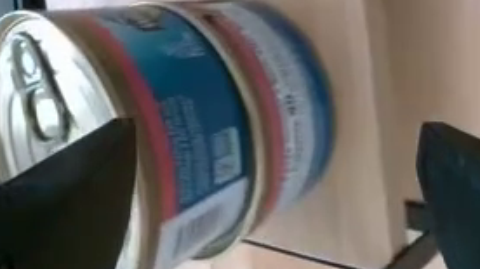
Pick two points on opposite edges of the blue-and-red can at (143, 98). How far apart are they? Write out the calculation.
Actual size ≈ 7.8 cm
Endpoints: (93, 9), (226, 248)
Size in pixels = sqrt((226 - 93)^2 + (248 - 9)^2) = 274 px
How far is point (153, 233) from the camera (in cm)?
13.2
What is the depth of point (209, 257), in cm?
16.5
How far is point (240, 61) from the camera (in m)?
0.16
